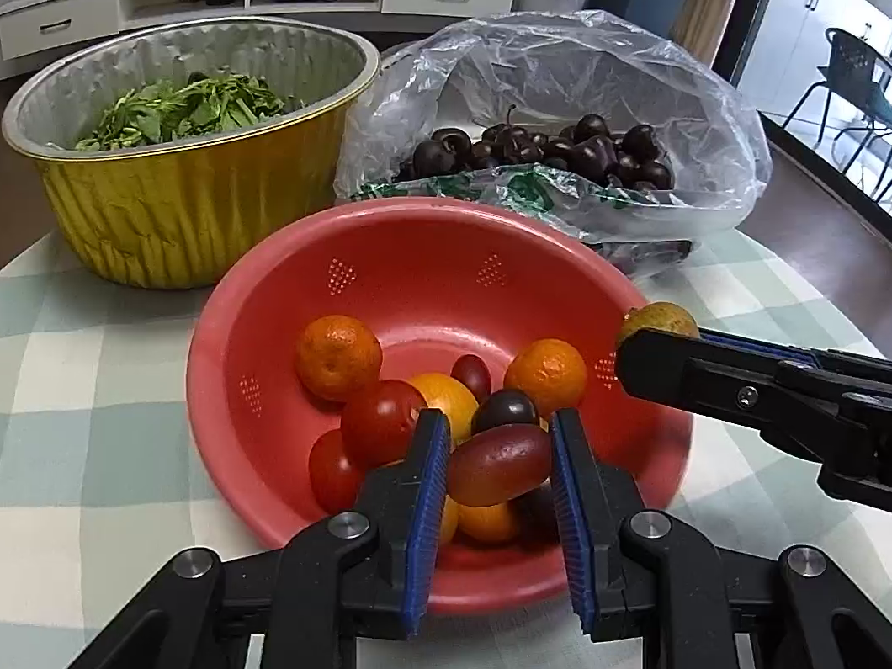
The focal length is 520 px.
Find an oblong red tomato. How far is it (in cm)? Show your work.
Position in the image: (501, 462)
Edges: (485, 430), (511, 498)
Apparent size = √((511 - 485)² + (498 - 430)²) = 73 px
Real size ≈ 1.7 cm
Depth = focal length · real size / apparent size = 520 · 1.7 / 73 = 12.1 cm
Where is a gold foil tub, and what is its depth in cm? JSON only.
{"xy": [156, 215], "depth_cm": 21.2}
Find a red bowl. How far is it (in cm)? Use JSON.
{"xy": [445, 280], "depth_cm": 27.1}
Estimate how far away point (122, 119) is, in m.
0.281
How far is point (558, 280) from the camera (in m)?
0.258
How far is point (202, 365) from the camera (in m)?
0.162
